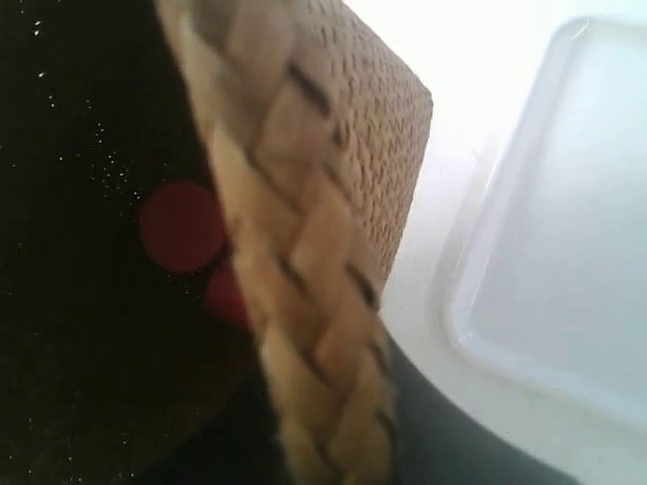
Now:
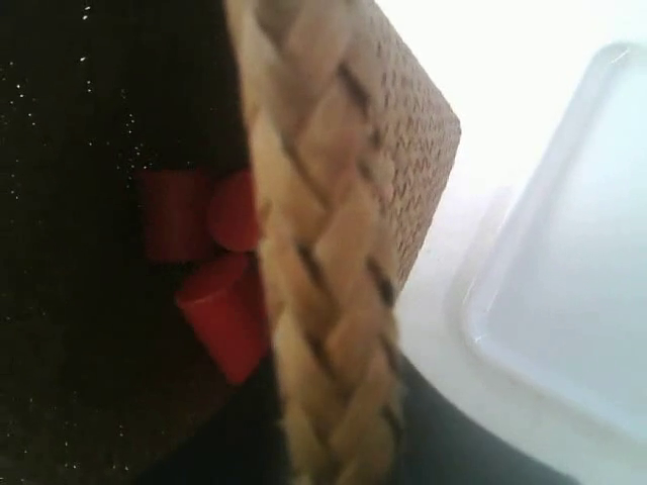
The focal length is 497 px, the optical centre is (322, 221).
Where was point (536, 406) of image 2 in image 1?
[530, 401]
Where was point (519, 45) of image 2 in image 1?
[476, 32]
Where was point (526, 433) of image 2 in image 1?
[522, 430]
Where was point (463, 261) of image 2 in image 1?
[441, 258]
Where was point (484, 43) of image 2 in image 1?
[442, 35]
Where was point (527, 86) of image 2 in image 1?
[489, 73]
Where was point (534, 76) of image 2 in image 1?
[495, 61]
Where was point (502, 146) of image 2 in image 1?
[470, 136]
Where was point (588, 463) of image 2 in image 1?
[590, 455]
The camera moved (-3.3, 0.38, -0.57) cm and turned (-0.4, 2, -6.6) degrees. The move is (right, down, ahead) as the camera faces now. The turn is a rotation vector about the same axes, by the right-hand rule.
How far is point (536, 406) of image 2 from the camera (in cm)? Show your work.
Same point in image 1: (530, 401)
Lens distortion: small
Corrected for the turn = (530, 401) rotated by (0.4, -2, 6.6) degrees = (488, 416)
Shift in x = 488 − 536 = -48 px
Pixels from centre = 488 − 322 = 166 px
Depth = (focal length × move right − pixels from centre × move ahead) ÷ shift = (497 × (-3.3) − 166 × (-0.57)) ÷ (-48) = (-1640.1 − (-94.62)) ÷ (-48) = -1545.48 ÷ (-48) = 32.2 cm
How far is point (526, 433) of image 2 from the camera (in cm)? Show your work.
Same point in image 1: (522, 430)
Lens distortion: small
Corrected for the turn = (522, 430) rotated by (0.4, -2, 6.6) degrees = (477, 444)
Shift in x = 477 − 526 = -49 px
Pixels from centre = 477 − 322 = 155 px
Depth = (focal length × move right − pixels from centre × move ahead) ÷ shift = (497 × (-3.3) − 155 × (-0.57)) ÷ (-49) = (-1640.1 − (-88.35)) ÷ (-49) = -1551.75 ÷ (-49) = 31.7 cm
